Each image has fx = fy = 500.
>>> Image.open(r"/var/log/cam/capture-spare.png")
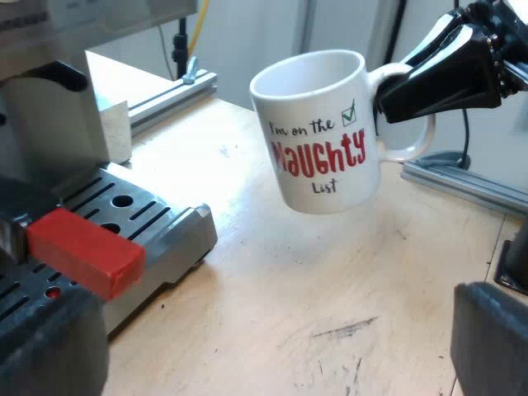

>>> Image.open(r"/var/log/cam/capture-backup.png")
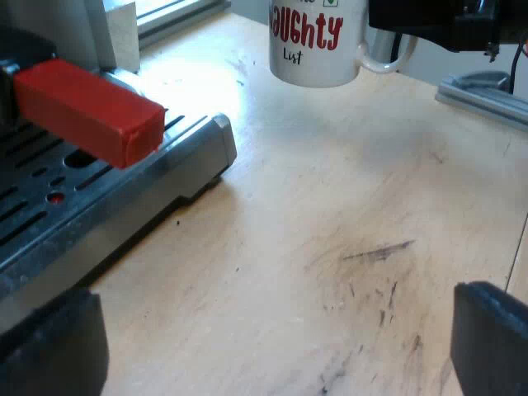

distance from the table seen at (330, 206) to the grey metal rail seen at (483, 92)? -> About 27.9 cm.
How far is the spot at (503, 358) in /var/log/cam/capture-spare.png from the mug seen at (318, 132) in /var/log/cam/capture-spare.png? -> About 24.1 cm.
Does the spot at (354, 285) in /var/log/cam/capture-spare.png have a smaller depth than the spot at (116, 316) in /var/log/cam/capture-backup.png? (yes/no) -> No.
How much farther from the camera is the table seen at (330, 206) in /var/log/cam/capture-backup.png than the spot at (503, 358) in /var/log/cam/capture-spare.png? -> 33.4 cm.
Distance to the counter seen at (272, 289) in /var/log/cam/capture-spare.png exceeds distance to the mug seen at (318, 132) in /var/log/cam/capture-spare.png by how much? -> About 14.1 cm.
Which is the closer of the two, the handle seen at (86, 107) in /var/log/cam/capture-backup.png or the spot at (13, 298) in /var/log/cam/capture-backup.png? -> The handle seen at (86, 107) in /var/log/cam/capture-backup.png.
